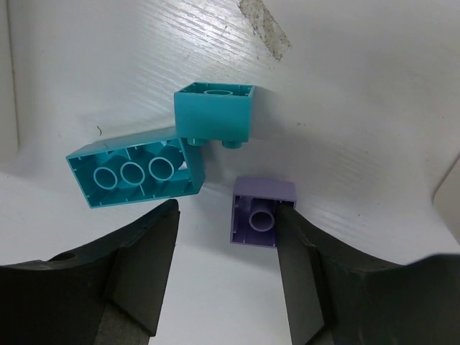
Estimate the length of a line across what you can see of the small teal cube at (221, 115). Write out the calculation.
True span ≈ 3.1 cm
Edge pixels: (174, 112), (250, 117)
Span in the image = √((250 − 174)² + (117 − 112)²) = 76 px
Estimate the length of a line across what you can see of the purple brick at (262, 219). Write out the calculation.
True span ≈ 3.6 cm
Edge pixels: (259, 245), (267, 178)
Span in the image = √((267 − 259)² + (245 − 178)²) = 67 px
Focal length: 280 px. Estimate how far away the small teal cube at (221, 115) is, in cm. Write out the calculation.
Distance from the camera = focal length × true span / span in the image = 280 × 3.1 / 76 = 11.4 cm
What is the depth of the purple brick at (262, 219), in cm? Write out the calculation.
Distance from the camera = focal length × true span / span in the image = 280 × 3.6 / 67 = 15.0 cm
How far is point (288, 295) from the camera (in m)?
0.109
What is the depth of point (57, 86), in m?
0.150
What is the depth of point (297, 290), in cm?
9.1
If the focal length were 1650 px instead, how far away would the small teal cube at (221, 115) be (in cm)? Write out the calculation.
Distance from the camera = focal length × true span / span in the image = 1650 × 3.1 / 76 = 67.3 cm
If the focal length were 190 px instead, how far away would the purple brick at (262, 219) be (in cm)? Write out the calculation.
Distance from the camera = focal length × true span / span in the image = 190 × 3.6 / 67 = 10.2 cm
